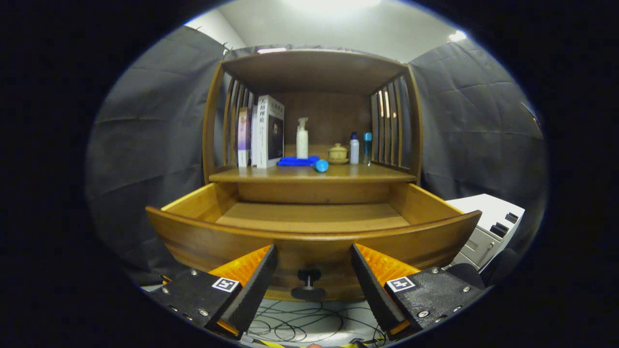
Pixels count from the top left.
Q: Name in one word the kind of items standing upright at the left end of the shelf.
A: Books
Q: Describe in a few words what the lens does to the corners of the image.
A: Dark, rounded fisheye vignetting
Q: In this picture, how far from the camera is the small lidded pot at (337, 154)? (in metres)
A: 0.554
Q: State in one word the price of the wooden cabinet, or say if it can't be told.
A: Unknown
